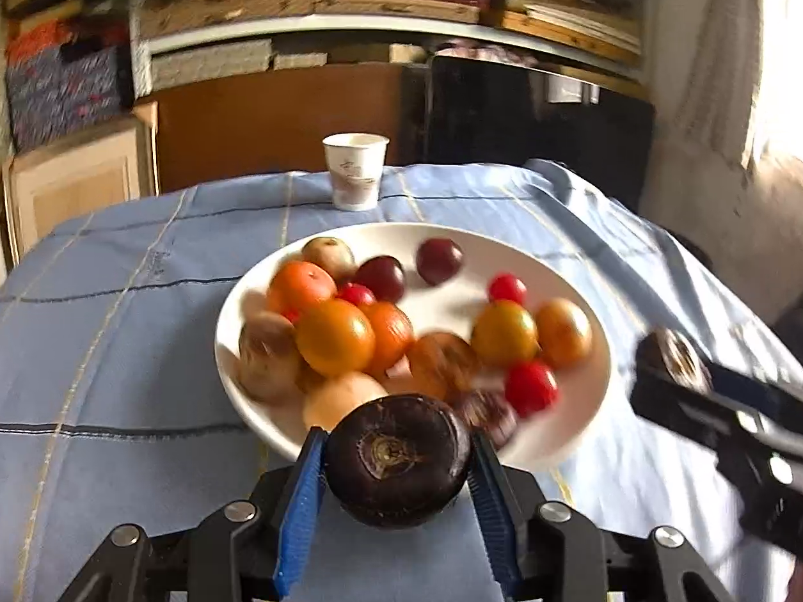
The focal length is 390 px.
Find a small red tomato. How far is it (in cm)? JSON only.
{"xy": [531, 388], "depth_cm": 20.8}
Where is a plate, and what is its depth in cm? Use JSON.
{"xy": [546, 437], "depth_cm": 19.9}
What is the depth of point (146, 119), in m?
0.877
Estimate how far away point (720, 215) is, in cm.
106.5
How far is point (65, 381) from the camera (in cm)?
22.2
